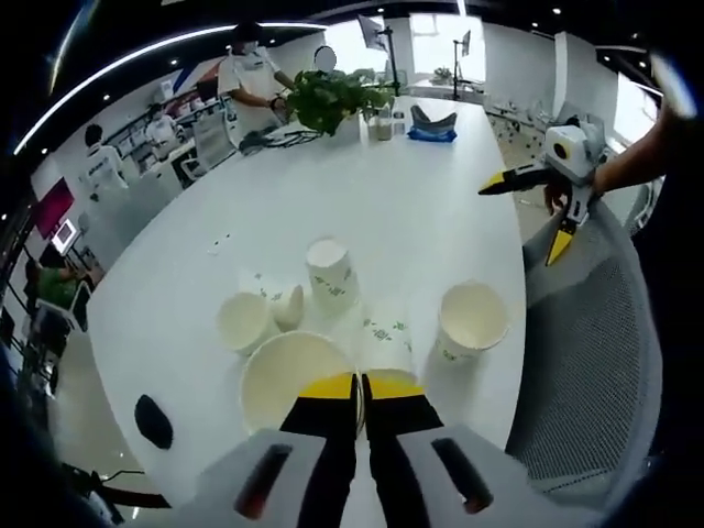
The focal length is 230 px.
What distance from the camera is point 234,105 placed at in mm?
1188

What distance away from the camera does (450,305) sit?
0.721 feet

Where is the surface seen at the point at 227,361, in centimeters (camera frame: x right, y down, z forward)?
(-19.0, 14.4, 28.2)

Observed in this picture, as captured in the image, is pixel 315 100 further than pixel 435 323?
Yes

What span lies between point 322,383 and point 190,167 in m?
2.598

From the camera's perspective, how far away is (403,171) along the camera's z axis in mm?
583

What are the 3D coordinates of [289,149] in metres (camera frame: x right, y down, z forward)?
(-0.281, -0.480, 0.866)

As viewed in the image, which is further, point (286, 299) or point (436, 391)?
point (286, 299)

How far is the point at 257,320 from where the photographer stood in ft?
0.757

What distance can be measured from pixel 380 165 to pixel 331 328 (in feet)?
1.628

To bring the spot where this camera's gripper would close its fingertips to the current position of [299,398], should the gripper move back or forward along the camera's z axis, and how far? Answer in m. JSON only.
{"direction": "back", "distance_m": 0.039}

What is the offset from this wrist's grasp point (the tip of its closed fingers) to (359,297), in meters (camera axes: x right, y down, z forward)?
(0.006, -0.002, 0.207)

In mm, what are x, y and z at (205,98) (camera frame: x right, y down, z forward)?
(-2435, -2648, 2421)

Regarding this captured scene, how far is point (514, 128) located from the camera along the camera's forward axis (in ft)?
9.349

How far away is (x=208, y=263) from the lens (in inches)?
17.15

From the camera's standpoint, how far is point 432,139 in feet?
2.356

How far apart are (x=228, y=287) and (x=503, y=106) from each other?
5.287m

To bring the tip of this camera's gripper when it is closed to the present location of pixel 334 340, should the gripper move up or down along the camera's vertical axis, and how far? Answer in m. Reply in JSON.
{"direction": "down", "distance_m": 0.050}

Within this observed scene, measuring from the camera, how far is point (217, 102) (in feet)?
10.131

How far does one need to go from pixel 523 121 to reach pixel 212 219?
14.804 feet

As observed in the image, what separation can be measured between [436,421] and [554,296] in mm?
354

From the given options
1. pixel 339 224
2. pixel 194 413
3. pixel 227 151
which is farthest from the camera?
pixel 227 151

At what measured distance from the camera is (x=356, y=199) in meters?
0.509

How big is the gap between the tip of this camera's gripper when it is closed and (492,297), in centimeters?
16.6

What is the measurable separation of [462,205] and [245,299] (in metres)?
0.445

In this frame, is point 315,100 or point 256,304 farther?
point 315,100

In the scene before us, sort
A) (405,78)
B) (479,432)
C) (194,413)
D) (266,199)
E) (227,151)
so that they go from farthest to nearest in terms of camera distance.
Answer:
1. (405,78)
2. (227,151)
3. (266,199)
4. (194,413)
5. (479,432)
